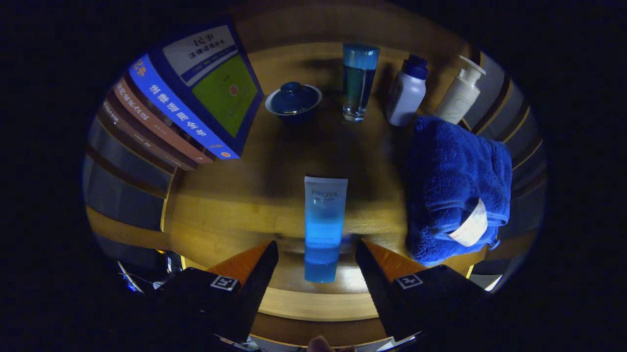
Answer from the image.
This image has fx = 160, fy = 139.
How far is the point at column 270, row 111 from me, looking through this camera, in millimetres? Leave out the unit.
178
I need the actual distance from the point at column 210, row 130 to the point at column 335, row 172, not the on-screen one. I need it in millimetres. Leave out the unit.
158
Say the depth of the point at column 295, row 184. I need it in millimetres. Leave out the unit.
189
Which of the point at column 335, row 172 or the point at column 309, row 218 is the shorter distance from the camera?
point at column 309, row 218
